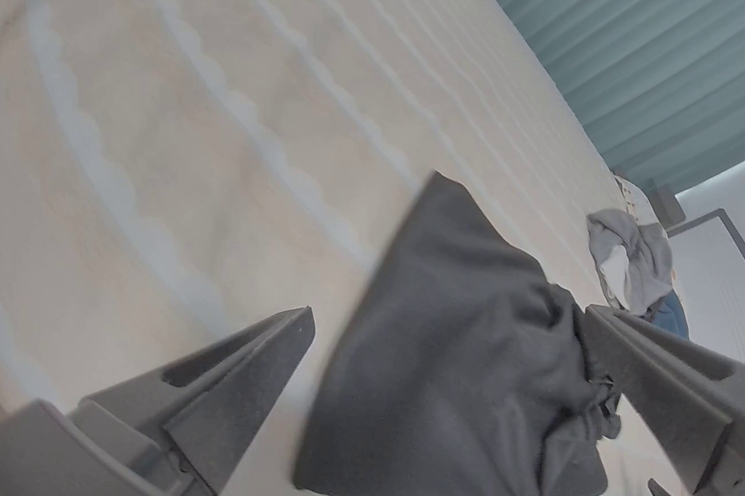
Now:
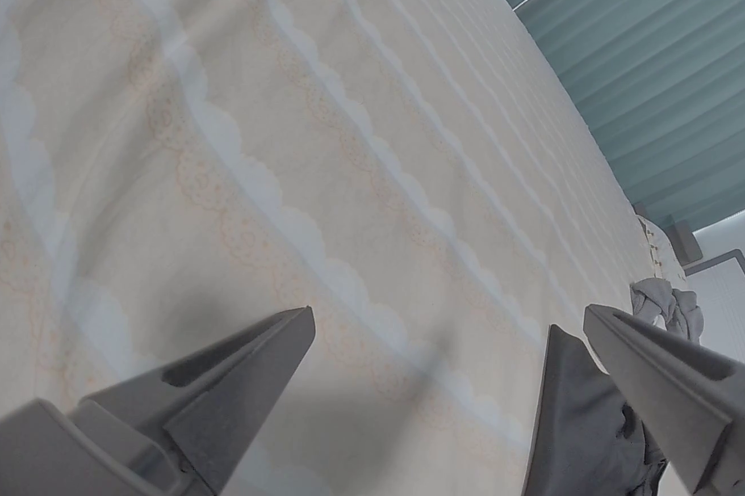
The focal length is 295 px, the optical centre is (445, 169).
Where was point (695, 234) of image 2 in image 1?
[677, 197]
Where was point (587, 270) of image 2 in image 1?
[512, 166]
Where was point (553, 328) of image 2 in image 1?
[432, 174]
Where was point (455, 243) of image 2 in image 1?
[308, 57]
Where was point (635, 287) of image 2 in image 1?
[593, 217]
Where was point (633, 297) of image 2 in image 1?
[590, 226]
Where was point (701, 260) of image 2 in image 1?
[684, 222]
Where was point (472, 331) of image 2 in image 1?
[303, 117]
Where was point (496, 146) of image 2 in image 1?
[394, 28]
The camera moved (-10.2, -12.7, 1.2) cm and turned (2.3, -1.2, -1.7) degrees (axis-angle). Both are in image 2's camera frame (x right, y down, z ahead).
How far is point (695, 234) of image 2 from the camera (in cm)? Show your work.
Match in image 1: (677, 197)
Lens distortion: too large to triangulate
Estimated depth ≈ 146.8 cm
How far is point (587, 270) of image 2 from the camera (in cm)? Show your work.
Match in image 1: (512, 166)
Lens distortion: too large to triangulate
Estimated depth ≈ 37.5 cm
